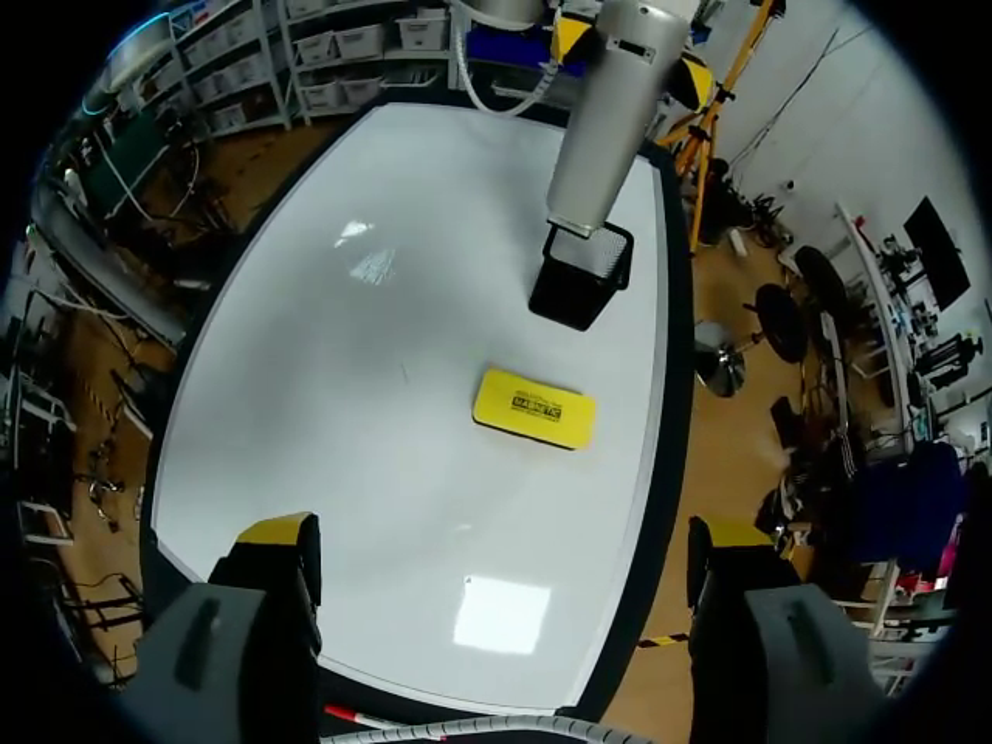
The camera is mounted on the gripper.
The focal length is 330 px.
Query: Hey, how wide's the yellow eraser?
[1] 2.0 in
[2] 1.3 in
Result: [1]
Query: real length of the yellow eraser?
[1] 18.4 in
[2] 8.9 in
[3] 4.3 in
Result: [3]
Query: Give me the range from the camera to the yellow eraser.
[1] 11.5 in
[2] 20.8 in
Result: [1]
